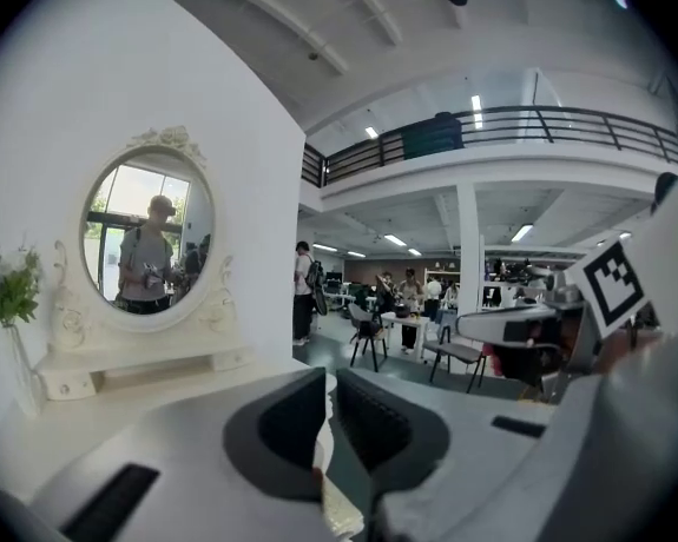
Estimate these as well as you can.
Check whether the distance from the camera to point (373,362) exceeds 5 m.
No.

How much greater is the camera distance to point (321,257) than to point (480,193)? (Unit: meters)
2.73 m.

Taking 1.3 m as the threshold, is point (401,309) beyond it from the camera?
Yes.

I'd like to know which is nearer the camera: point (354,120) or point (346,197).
Point (346,197).

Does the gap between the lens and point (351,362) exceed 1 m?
Yes.

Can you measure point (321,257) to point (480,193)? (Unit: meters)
3.88 m.

